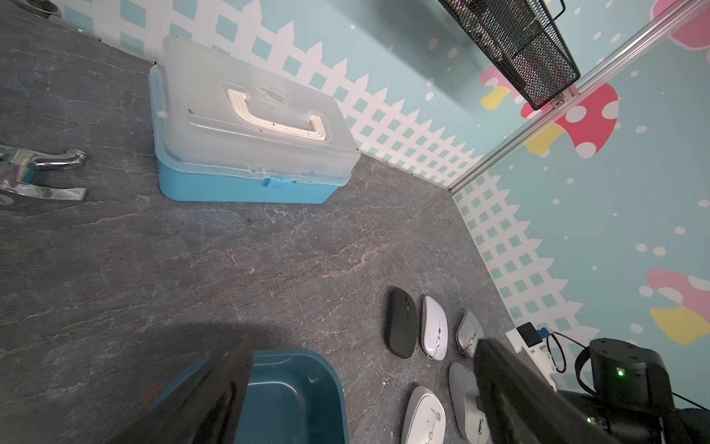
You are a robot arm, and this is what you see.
the move from the black mouse located at (403,321) to the white mouse located at (435,330) in camera left/right, up/down, forward/back? (in cm)
Right: 6.4 centimeters; down: 3.0 centimeters; forward: 3.5 centimeters.

which direction should the gripper slide sideways so it gets farther from the storage box located at (255,139)?
Right.

Does the storage box located at (255,139) lie closer to the camera than the white mouse located at (435,330), or farther from it?
Closer.

Taking the black mouse located at (403,321) as the starting point, is the storage box located at (255,139) up or down in the frame?
Up.

